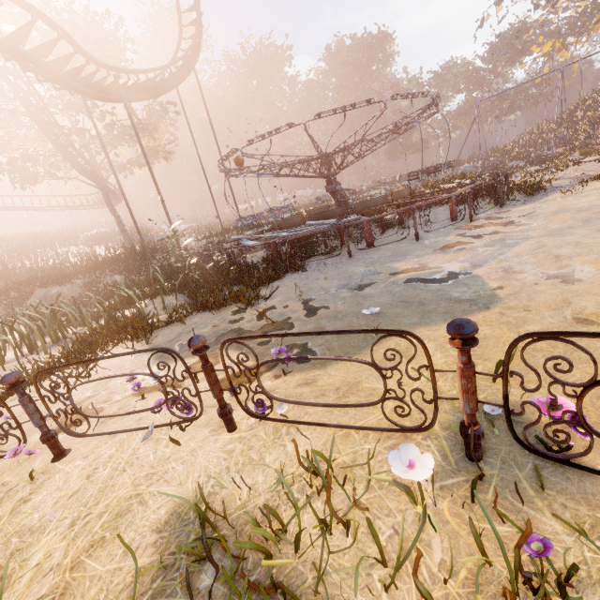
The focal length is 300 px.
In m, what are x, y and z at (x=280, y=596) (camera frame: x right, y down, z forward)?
(-0.10, 1.54, 1.56)

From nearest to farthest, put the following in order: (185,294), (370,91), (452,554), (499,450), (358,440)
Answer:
(452,554)
(499,450)
(358,440)
(185,294)
(370,91)

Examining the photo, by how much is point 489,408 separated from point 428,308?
7.77 ft

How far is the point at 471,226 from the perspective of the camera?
8719 mm

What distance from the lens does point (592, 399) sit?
2.18 meters

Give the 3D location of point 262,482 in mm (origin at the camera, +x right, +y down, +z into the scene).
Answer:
(-272, 1338, 2201)

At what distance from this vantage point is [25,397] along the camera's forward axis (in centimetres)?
296

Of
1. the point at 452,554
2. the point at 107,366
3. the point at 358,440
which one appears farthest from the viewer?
the point at 107,366

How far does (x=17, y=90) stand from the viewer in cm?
1834

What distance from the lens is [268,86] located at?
221ft

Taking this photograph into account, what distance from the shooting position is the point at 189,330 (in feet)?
20.1

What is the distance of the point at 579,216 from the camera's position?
21.7 feet

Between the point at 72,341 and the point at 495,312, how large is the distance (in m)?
7.72

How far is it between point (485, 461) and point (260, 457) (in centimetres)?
161

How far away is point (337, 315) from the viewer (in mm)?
4934

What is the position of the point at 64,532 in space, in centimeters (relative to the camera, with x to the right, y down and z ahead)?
(-185, 182, 235)

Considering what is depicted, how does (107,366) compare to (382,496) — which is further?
(107,366)

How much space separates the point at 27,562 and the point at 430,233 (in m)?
9.95

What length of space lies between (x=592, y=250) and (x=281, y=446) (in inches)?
215

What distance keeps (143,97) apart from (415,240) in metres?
17.9

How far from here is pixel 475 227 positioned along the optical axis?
27.8 ft

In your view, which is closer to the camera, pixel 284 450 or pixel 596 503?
pixel 596 503

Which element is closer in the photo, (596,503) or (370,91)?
(596,503)
